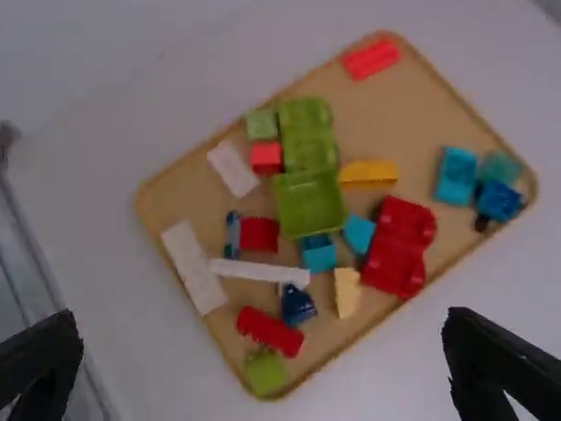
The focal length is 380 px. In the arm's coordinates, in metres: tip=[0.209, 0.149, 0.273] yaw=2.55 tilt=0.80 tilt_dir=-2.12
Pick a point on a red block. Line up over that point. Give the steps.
Red block: pixel (271, 330)
Going straight down, the gripper lands at: (276, 329)
Offset right in the image ~ -0.005 m
Offset up in the image ~ -0.002 m
Image right, in the arm's axes = (cos(yaw), sin(yaw)) = (cos(2.55), sin(2.55)) = (-0.830, 0.558)
Image up, in the arm's axes = (-sin(yaw), cos(yaw)) = (-0.558, -0.830)
Move = offset right * image right + offset up * image up = -0.005 * (-0.830, 0.558) + (-0.002) * (-0.558, -0.830) = (0.005, -0.001) m
Goal = tip + move = (0.209, 0.149) + (0.005, -0.001) = (0.214, 0.148) m
Length of the move = sqrt(0.005**2 + (-0.001)**2) = 0.005 m
Lined up to begin with (within 0.02 m)? 0.005 < 0.02, so yes
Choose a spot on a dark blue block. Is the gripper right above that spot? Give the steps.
Dark blue block: pixel (298, 306)
Going straight down, the gripper lands at: (276, 329)
Offset right in the image ~ 0.020 m
Offset up in the image ~ 0.020 m
Image right, in the arm's axes = (cos(yaw), sin(yaw)) = (cos(2.55), sin(2.55)) = (-0.830, 0.558)
Image up, in the arm's axes = (-sin(yaw), cos(yaw)) = (-0.558, -0.830)
Move = offset right * image right + offset up * image up = 0.020 * (-0.830, 0.558) + 0.020 * (-0.558, -0.830) = (-0.028, -0.005) m
Goal = tip + move = (0.209, 0.149) + (-0.028, -0.005) = (0.181, 0.144) m
Length of the move = sqrt((-0.028)**2 + (-0.005)**2) = 0.028 m
Lined up (within 0.02 m)? 0.028 >= 0.02, so no
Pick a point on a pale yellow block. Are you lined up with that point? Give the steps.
Pale yellow block: pixel (348, 292)
Going straight down, the gripper lands at: (276, 329)
Offset right in the image ~ 0.069 m
Offset up in the image ~ 0.033 m
Image right, in the arm's axes = (cos(yaw), sin(yaw)) = (cos(2.55), sin(2.55)) = (-0.830, 0.558)
Image up, in the arm's axes = (-sin(yaw), cos(yaw)) = (-0.558, -0.830)
Move = offset right * image right + offset up * image up = 0.069 * (-0.830, 0.558) + 0.033 * (-0.558, -0.830) = (-0.076, 0.011) m
Goal = tip + move = (0.209, 0.149) + (-0.076, 0.011) = (0.133, 0.160) m
Length of the move = sqrt((-0.076)**2 + 0.011**2) = 0.077 m
Lined up (within 0.02 m)? 0.077 >= 0.02, so no
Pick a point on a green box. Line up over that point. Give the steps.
Green box: pixel (310, 205)
Going straight down, the gripper lands at: (276, 329)
Offset right in the image ~ 0.035 m
Offset up in the image ~ 0.118 m
Image right, in the arm's axes = (cos(yaw), sin(yaw)) = (cos(2.55), sin(2.55)) = (-0.830, 0.558)
Image up, in the arm's axes = (-sin(yaw), cos(yaw)) = (-0.558, -0.830)
Move = offset right * image right + offset up * image up = 0.035 * (-0.830, 0.558) + 0.118 * (-0.558, -0.830) = (-0.095, -0.078) m
Goal = tip + move = (0.209, 0.149) + (-0.095, -0.078) = (0.114, 0.071) m
Length of the move = sqrt((-0.095)**2 + (-0.078)**2) = 0.123 m
Lined up to begin with (within 0.02 m)? 0.123 >= 0.02, so no
